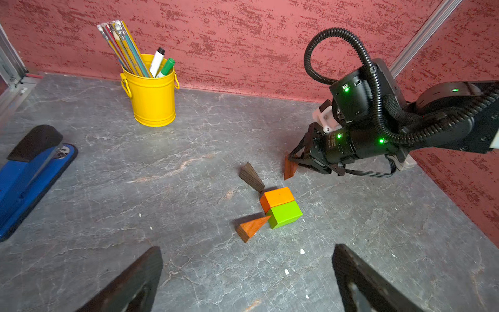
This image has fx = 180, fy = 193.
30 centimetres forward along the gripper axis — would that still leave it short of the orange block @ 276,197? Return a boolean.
False
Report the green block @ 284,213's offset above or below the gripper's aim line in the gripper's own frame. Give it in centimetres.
down 15.4
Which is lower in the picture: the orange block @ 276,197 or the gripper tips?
The gripper tips
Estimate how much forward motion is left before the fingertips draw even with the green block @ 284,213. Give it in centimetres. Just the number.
18.5
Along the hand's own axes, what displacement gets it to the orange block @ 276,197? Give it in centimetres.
right 5.7 / down 14.0 / forward 21.2
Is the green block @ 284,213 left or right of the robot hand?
right
